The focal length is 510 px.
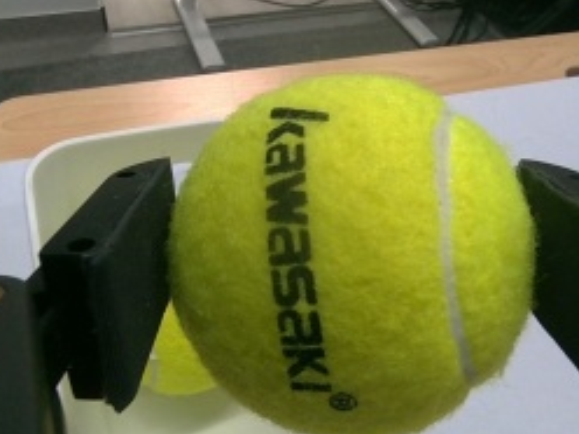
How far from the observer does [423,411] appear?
0.228ft

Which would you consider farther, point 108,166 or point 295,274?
point 108,166

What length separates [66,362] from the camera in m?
0.076

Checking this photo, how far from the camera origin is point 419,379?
6.5 centimetres

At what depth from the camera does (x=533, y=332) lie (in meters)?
0.281

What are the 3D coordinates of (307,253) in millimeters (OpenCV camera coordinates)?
(2, 5, 63)

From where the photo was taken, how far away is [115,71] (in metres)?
1.584

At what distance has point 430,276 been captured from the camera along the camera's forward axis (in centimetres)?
6.2

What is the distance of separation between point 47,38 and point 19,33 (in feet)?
0.264

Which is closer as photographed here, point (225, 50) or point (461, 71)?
point (461, 71)

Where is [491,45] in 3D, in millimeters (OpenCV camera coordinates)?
(221, -187, 550)

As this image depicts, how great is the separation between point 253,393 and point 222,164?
0.033 metres

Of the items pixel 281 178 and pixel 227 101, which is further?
pixel 227 101

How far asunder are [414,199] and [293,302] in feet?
0.065

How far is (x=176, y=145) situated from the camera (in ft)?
0.783

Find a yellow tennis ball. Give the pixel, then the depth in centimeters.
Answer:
(353, 248), 6.2 centimeters

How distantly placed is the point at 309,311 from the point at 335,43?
1900 millimetres

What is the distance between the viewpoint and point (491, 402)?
251mm
